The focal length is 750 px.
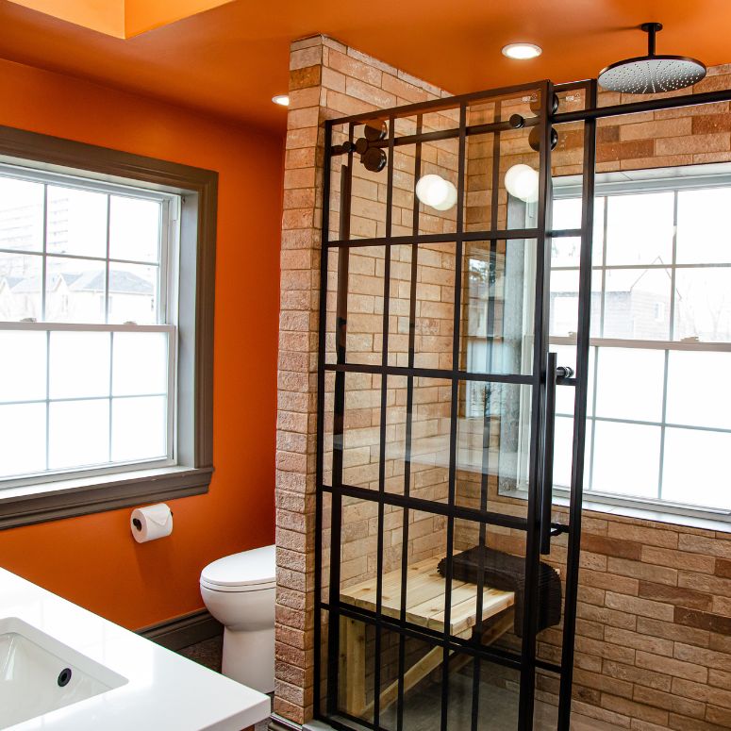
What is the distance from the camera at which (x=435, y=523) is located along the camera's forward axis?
2361 millimetres

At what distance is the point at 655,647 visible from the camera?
2.75 meters

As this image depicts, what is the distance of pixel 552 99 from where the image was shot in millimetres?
2100

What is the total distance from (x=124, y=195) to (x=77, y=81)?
52cm

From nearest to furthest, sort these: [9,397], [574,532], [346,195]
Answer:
[574,532] < [346,195] < [9,397]

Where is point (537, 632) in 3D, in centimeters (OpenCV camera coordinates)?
(50, 77, 217)

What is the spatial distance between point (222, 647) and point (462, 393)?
2.03 meters

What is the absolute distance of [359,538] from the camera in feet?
8.37

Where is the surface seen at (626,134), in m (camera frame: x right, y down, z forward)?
(0.99, -0.88, 2.85)

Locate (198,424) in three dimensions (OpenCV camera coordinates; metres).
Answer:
(-0.80, 0.28, 3.59)

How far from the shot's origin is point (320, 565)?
2.62 metres

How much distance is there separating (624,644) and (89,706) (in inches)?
84.2

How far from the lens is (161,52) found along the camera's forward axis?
273cm

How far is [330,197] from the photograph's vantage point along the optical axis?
2.57 meters

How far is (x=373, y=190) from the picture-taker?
98.0 inches

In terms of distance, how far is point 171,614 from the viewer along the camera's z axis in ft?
11.6

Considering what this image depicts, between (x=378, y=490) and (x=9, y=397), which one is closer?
(x=378, y=490)

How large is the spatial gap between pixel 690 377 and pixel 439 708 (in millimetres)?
1508

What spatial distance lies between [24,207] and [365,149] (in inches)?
59.8

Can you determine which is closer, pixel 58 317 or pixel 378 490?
pixel 378 490

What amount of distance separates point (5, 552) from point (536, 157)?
244 centimetres

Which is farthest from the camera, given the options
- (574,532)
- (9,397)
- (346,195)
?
(9,397)

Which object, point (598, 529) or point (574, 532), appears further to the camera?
point (598, 529)
